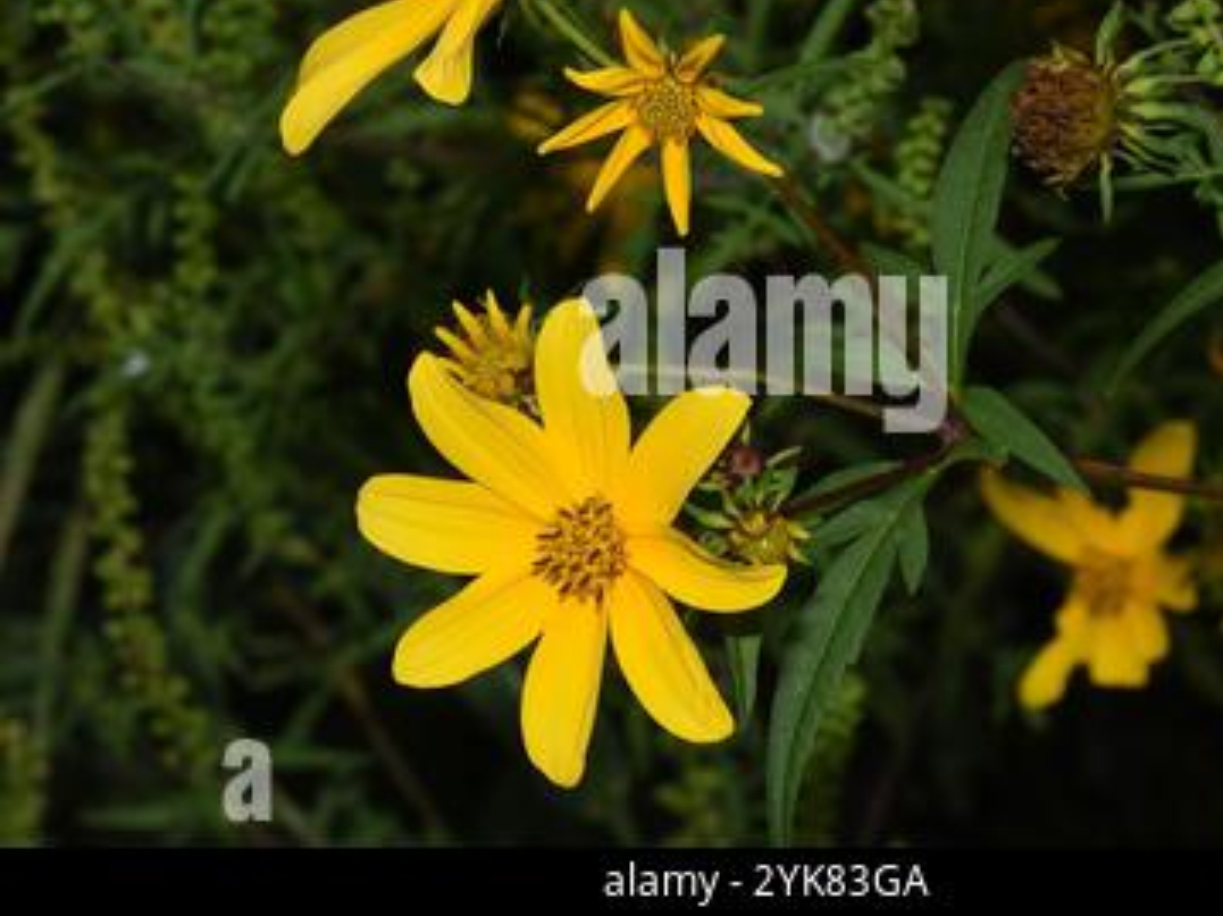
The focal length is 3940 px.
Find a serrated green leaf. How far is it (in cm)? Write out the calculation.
Position in the image: (832, 641)
Edges: (771, 835), (907, 481)
Apparent span = √((907 − 771)² + (835 − 481)²) = 379 px
Physical span ≈ 4.0 cm
Depth = focal length × physical span / apparent span = 3940 × 4.0 / 379 = 41.6 cm
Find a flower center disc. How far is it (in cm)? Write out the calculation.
Position in the image: (580, 549)
Edges: (563, 594), (601, 498)
Apparent span = √((601 − 563)² + (594 − 498)²) = 103 px
Physical span ≈ 1.1 cm
Depth = focal length × physical span / apparent span = 3940 × 1.1 / 103 = 42.1 cm
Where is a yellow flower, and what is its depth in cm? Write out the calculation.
Position in the image: (563, 543)
Edges: (550, 314), (584, 771)
Apparent span = √((584 − 550)² + (771 − 314)²) = 458 px
Physical span ≈ 4.9 cm
Depth = focal length × physical span / apparent span = 3940 × 4.9 / 458 = 42.2 cm
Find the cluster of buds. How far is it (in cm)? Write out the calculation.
Position in the image: (751, 509)
Edges: (744, 440), (761, 563)
Apparent span = √((761 − 744)² + (563 − 440)²) = 124 px
Physical span ≈ 1.3 cm
Depth = focal length × physical span / apparent span = 3940 × 1.3 / 124 = 41.3 cm
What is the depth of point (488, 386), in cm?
42.0
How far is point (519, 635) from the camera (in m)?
0.419
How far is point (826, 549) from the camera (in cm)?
42.6
